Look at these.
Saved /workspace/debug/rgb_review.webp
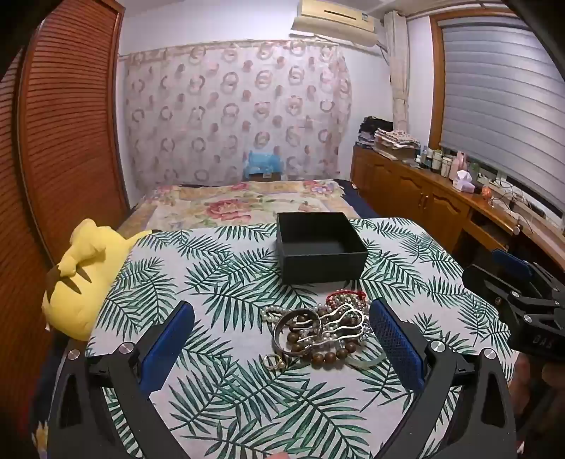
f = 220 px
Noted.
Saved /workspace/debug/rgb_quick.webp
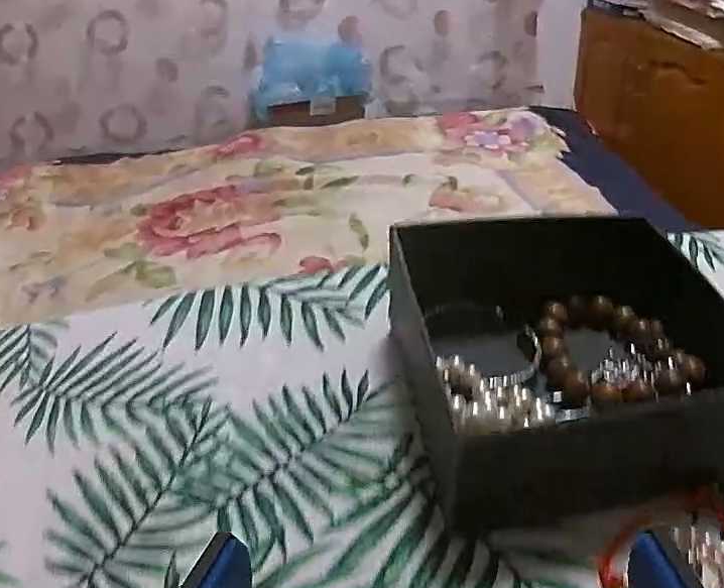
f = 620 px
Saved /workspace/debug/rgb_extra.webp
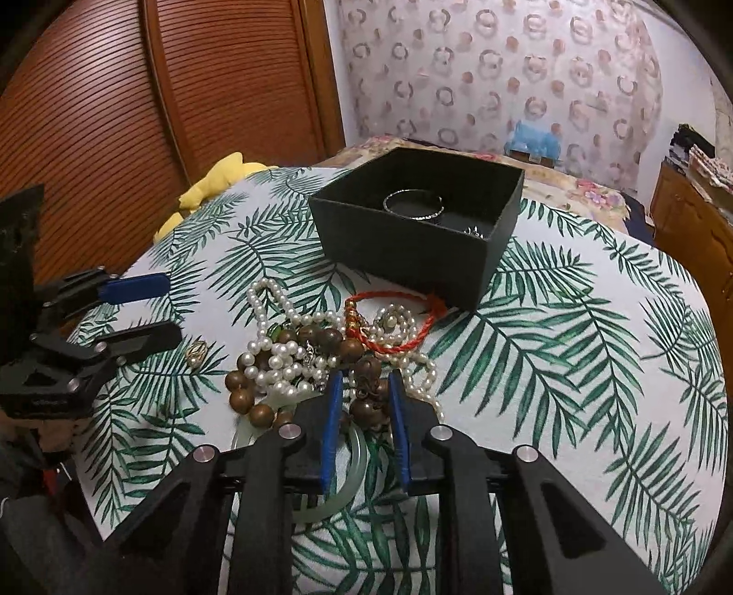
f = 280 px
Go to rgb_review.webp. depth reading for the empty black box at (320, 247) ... 0.41 m.
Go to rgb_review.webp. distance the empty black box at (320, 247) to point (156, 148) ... 2.14 m.
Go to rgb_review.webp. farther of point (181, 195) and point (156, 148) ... Point (156, 148).
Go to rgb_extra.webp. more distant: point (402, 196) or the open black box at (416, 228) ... Point (402, 196).
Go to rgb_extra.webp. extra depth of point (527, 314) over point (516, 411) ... 0.04 m.
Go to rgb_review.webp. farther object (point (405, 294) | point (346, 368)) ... Point (405, 294).
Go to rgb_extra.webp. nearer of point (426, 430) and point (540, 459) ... Point (540, 459).
